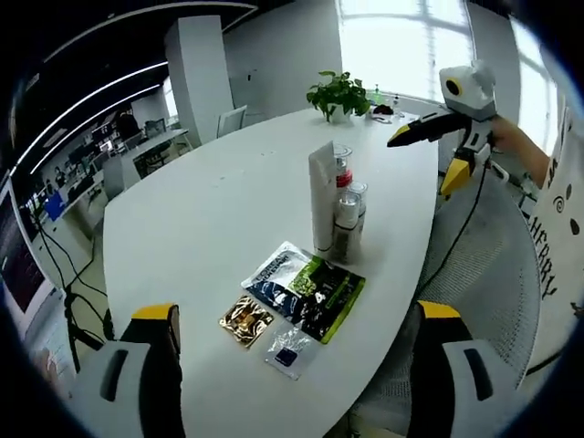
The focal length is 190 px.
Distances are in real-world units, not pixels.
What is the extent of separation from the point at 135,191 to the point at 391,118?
1.678 m

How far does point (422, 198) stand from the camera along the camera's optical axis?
0.413m

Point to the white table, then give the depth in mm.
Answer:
(210, 220), 431 mm

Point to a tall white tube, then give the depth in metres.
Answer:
(321,196), 0.226 metres

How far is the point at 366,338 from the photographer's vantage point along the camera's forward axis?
0.205 metres

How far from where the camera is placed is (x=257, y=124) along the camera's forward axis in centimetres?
123.5

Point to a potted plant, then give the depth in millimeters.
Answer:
[338,95], 874 millimeters

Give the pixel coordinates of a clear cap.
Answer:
(342, 169)

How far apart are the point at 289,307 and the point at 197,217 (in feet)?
1.100

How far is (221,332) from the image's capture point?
0.747 ft

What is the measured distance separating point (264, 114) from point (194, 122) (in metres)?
1.280

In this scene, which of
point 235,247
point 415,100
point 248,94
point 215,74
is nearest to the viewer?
point 235,247

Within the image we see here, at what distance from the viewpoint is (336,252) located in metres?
0.293

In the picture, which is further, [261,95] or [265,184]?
[261,95]

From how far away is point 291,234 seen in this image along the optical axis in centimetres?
36.8

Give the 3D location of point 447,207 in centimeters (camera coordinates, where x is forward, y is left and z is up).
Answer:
(32.2, -32.7, 2.3)

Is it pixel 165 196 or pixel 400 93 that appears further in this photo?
pixel 400 93

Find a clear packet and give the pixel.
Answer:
(290,352)

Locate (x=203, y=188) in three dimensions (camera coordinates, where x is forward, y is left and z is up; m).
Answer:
(0.566, 0.301, 0.097)

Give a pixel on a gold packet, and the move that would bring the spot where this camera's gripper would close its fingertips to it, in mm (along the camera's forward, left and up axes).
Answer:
(245,319), offset (119, 70, -95)

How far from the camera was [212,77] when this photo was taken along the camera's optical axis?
2.074m

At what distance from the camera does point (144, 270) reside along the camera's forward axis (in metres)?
0.319

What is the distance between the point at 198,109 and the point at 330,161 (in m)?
2.844
